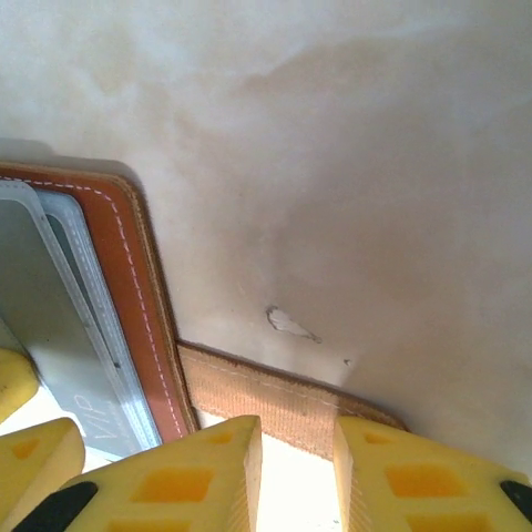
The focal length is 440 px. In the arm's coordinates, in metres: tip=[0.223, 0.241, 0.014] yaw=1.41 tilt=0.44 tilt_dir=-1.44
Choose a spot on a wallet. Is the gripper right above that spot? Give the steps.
Wallet: at (147, 321)
Spot straight below the gripper: (310, 415)
Offset right in the image ~ -0.037 m
Offset up in the image ~ 0.018 m
Image right, in the arm's axes = (cos(yaw), sin(yaw)) = (cos(1.41), sin(1.41)) = (0.160, 0.987)
Image up, in the arm's axes = (-sin(yaw), cos(yaw)) = (-0.987, 0.160)
Move = offset right * image right + offset up * image up = -0.037 * (0.160, 0.987) + 0.018 * (-0.987, 0.160) = (-0.024, -0.034) m
Goal = tip + move = (0.223, 0.241) + (-0.024, -0.034) = (0.199, 0.207) m
Length of the move = sqrt((-0.024)**2 + (-0.034)**2) = 0.042 m
Lined up (within 0.02 m)? 0.042 >= 0.02, so no
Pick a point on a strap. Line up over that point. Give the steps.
Strap: at (264, 399)
Spot straight below the gripper: (310, 415)
Offset right in the image ~ -0.011 m
Offset up in the image ~ 0.000 m
Image right, in the arm's axes = (cos(yaw), sin(yaw)) = (cos(1.41), sin(1.41)) = (0.160, 0.987)
Image up, in the arm's axes = (-sin(yaw), cos(yaw)) = (-0.987, 0.160)
Move = offset right * image right + offset up * image up = -0.011 * (0.160, 0.987) + 0.000 * (-0.987, 0.160) = (-0.002, -0.011) m
Goal = tip + move = (0.223, 0.241) + (-0.002, -0.011) = (0.221, 0.230) m
Length of the move = sqrt((-0.002)**2 + (-0.011)**2) = 0.011 m
Lined up to begin with (within 0.02 m)? 0.011 < 0.02, so yes
